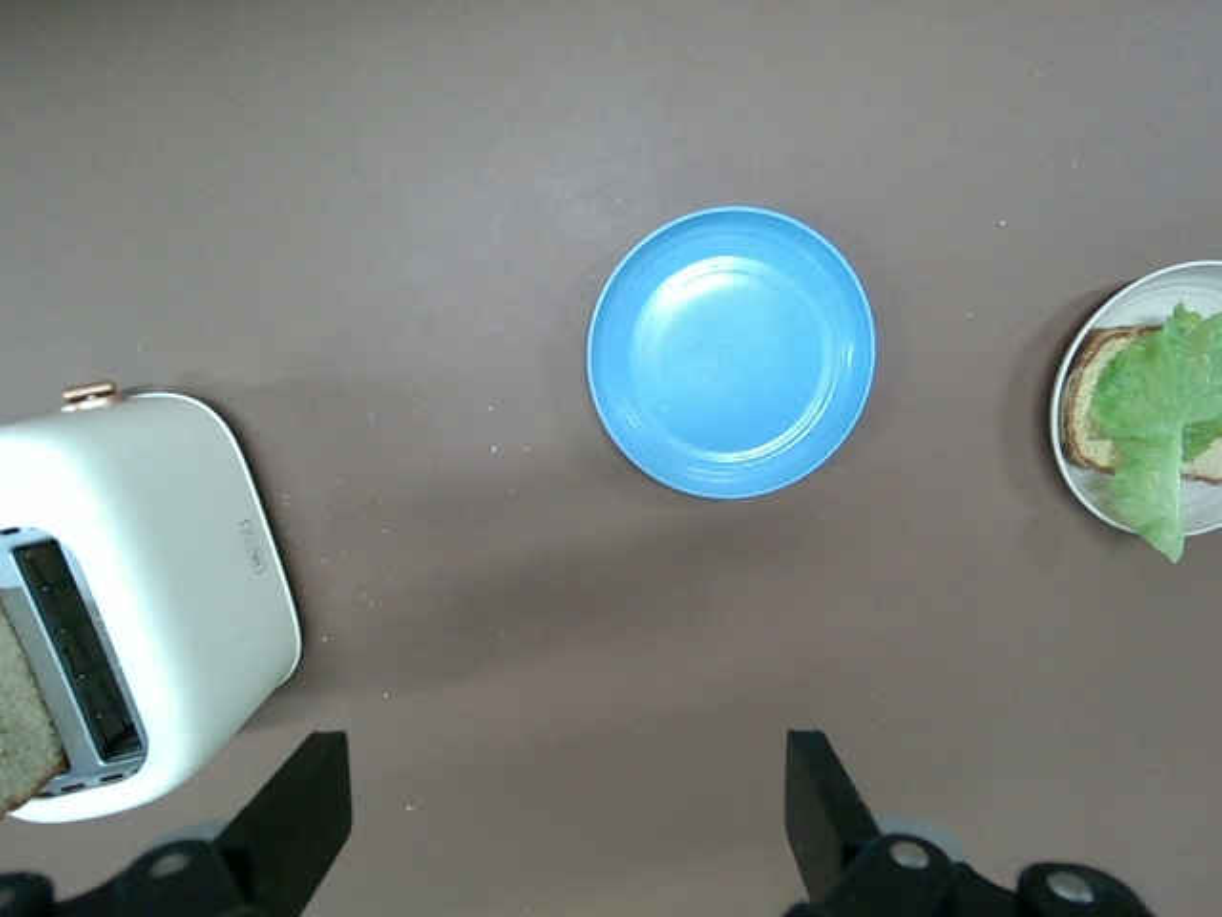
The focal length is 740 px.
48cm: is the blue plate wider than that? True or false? False.
